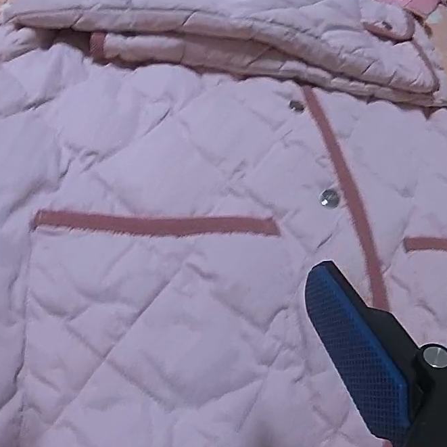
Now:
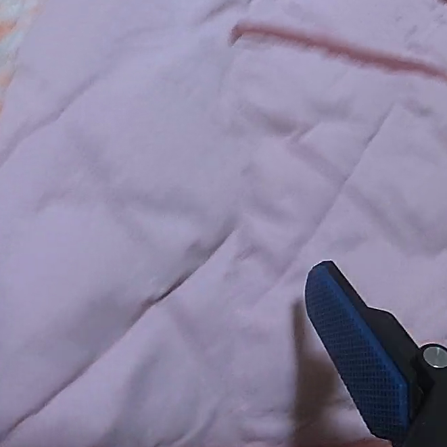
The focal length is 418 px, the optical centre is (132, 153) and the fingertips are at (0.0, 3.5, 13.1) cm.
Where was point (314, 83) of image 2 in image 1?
[86, 274]
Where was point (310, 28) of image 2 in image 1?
[103, 208]
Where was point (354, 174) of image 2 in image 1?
[116, 348]
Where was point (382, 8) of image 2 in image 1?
[206, 150]
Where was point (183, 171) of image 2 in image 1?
out of view
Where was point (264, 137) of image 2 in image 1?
[41, 322]
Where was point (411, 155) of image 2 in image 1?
[181, 323]
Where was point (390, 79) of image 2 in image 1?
[179, 246]
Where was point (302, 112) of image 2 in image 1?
[74, 300]
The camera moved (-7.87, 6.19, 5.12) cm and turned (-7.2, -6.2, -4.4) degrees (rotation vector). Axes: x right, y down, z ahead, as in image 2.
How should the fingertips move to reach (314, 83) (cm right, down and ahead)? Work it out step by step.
Match in image 1: (86, 274)
Lens distortion: too large to triangulate
Depth by eye: about 16.6 cm
Right of the camera: about 7.8 cm
Down from the camera: about -3.0 cm
From the fingertips = (right, down, depth) - fingertips = (7.8, -3.0, 16.6) - (0.0, 3.5, 13.1) = (7.8, -6.5, 3.5) cm
Is that point where the fingertips would close? no
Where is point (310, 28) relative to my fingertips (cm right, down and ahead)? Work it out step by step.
Match in image 1: (103, 208)
Lens distortion: too large to triangulate
Depth by eye: about 19.1 cm
Right of the camera: about 9.0 cm
Down from the camera: about -6.3 cm
From the fingertips = (right, down, depth) - fingertips = (9.0, -6.3, 19.1) - (0.0, 3.5, 13.1) = (9.0, -9.8, 6.0) cm
Is that point where the fingertips would close? no
